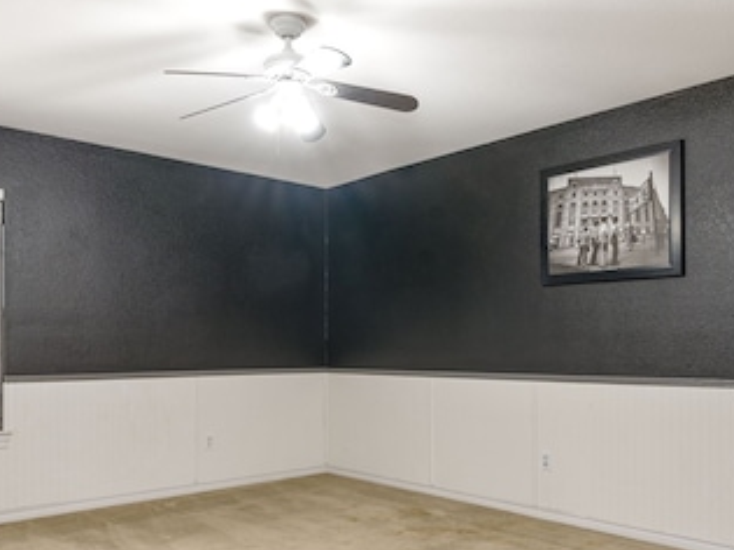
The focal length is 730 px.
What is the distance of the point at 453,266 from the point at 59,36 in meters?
2.96

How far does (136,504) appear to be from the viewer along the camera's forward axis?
4.95 m

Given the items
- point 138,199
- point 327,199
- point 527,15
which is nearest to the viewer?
point 527,15

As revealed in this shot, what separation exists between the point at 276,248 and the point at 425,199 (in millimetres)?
1365

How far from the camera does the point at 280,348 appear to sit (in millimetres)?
6051

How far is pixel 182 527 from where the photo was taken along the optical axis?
4313 millimetres

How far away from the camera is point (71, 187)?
16.5 feet

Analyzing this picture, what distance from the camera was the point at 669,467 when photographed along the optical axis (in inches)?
152

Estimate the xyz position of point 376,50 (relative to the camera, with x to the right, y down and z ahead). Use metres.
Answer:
(0.05, -1.05, 3.55)

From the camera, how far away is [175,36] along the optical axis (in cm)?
339

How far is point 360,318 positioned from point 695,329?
2825mm

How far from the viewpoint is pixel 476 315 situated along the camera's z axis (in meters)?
5.12

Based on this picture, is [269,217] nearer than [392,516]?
No

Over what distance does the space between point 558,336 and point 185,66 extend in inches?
106

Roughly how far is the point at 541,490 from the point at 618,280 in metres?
1.39

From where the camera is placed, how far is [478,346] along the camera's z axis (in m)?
5.08

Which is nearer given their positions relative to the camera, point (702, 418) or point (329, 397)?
point (702, 418)

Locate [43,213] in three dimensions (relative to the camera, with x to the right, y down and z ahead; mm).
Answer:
(-2137, -390, 4895)

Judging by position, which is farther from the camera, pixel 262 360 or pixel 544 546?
pixel 262 360

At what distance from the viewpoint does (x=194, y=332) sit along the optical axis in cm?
558

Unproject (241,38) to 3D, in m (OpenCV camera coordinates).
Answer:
(-0.57, -1.06, 3.43)

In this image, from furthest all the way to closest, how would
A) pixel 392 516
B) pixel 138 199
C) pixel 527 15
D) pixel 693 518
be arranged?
1. pixel 138 199
2. pixel 392 516
3. pixel 693 518
4. pixel 527 15

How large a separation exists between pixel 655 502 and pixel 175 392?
10.9 ft
